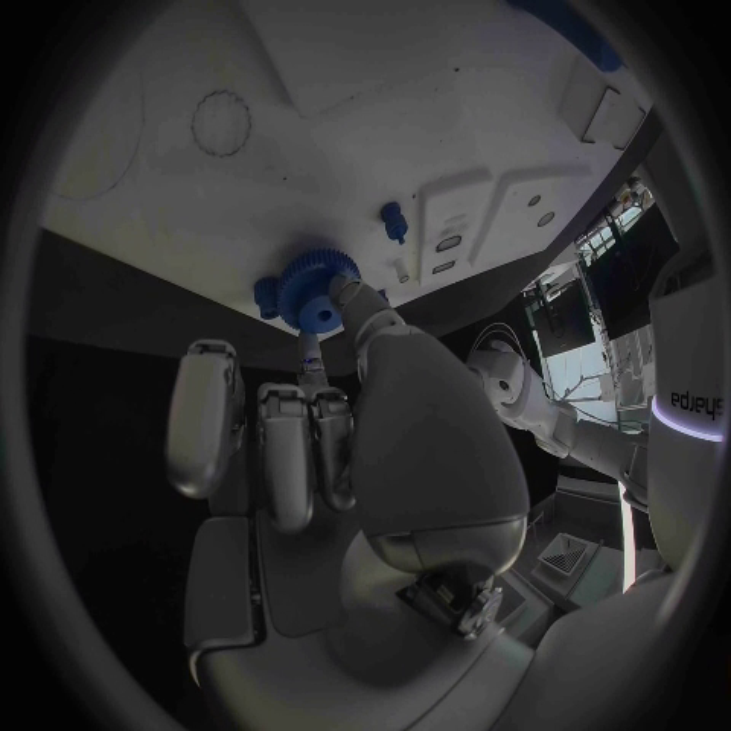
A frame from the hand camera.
Operator: Tell me if the spot at pixel (192,338) is beyond 30 cm from the camera.
Robot: No
Operator: What's the distance to the small peg at pixel (396,224) from the camera position in cm? Reply in plain English.
Robot: The depth is 11.4 cm.
Operator: What's the 3D distance the spot at pixel (491,277) to the small peg at pixel (396,224) in cm? Reply in plain English.
Robot: About 25.6 cm.
Operator: Straight-line distance, the wheel at pixel (311,288) to the spot at pixel (469,287) in cm? Reply in plain English.
Robot: Best guess: 26.9 cm.
Operator: The spot at pixel (418,241) from the spot at pixel (340,230), distance in cm? Reply in plain English.
Robot: Best guess: 6.9 cm.
